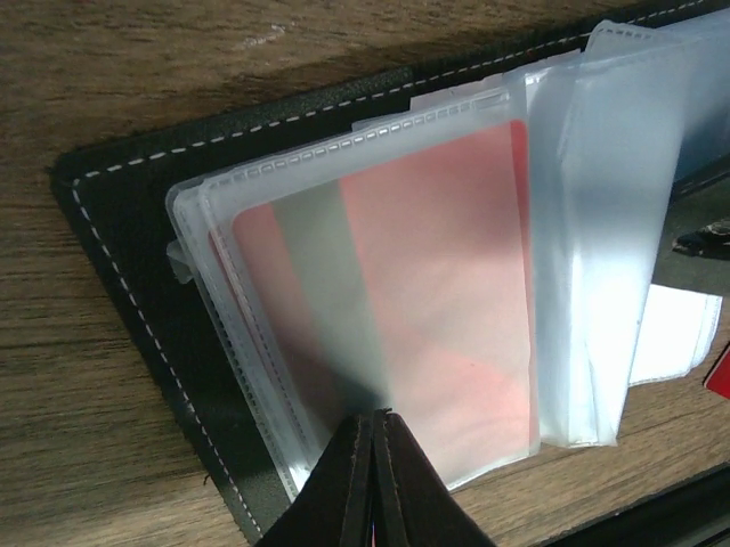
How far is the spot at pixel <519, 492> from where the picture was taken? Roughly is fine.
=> about 15 centimeters
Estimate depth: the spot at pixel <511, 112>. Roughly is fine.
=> about 8 centimeters
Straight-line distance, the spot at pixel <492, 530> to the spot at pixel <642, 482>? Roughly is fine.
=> about 8 centimeters
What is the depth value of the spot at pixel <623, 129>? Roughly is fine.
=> about 8 centimeters
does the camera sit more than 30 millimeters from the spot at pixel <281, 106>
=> yes
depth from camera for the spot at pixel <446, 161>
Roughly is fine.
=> about 8 centimeters
